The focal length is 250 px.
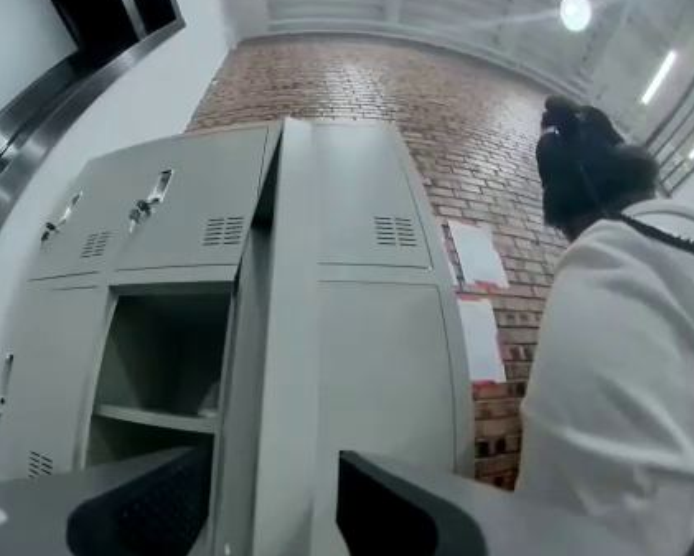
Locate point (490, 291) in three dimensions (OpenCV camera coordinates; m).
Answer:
(0.573, 0.036, 0.986)

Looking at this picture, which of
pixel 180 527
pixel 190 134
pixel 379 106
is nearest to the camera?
pixel 180 527

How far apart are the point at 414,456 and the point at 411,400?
2.76 inches

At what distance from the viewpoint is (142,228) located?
377 mm

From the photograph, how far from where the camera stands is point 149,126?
2.839 ft

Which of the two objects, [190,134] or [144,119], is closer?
[190,134]

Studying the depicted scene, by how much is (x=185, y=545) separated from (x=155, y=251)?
1.462ft

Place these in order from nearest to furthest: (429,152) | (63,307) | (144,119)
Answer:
(63,307)
(144,119)
(429,152)

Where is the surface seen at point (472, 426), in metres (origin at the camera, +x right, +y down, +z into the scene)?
(0.177, 0.185, 0.294)

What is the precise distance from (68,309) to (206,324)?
0.933 feet

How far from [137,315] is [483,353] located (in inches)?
40.65

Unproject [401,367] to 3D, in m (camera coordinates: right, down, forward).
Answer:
(0.075, 0.114, 0.322)

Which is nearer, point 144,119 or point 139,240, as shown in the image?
point 139,240

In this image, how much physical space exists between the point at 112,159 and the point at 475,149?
70.95 inches

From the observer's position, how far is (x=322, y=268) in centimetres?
38.1

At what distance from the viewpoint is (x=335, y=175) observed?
49.9cm

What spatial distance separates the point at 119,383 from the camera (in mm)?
298

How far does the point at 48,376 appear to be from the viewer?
200 millimetres

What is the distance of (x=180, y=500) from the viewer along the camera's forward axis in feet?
0.156

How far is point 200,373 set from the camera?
474 millimetres

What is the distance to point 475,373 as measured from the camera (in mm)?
805

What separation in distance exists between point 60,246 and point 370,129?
78.3 centimetres
